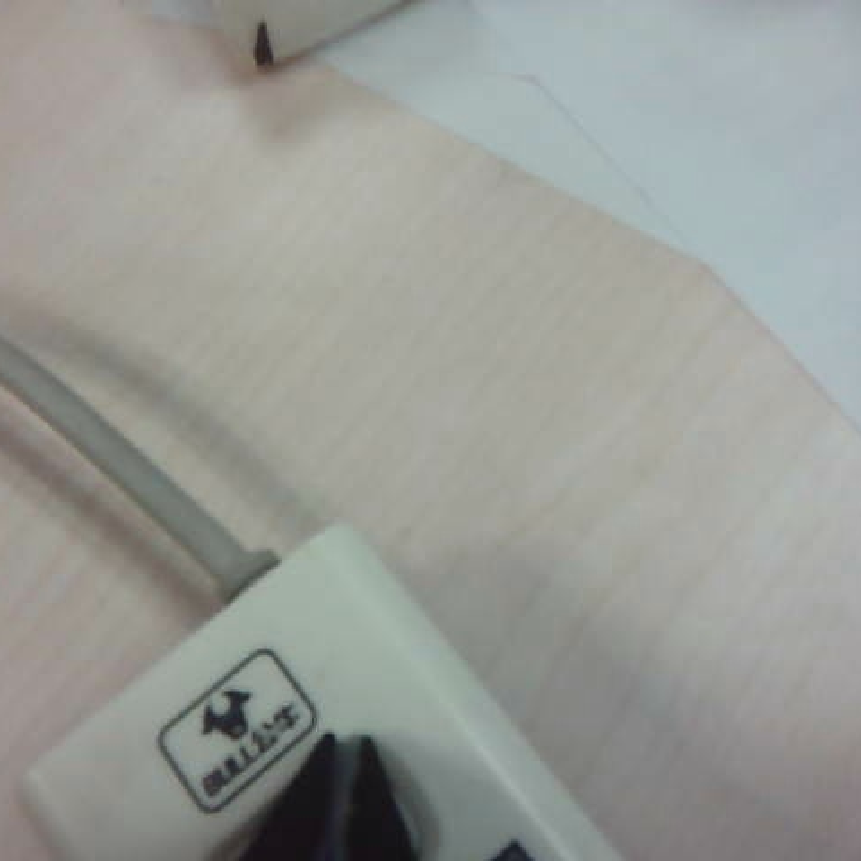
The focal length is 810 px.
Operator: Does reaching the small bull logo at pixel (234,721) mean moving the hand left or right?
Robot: The answer is left.
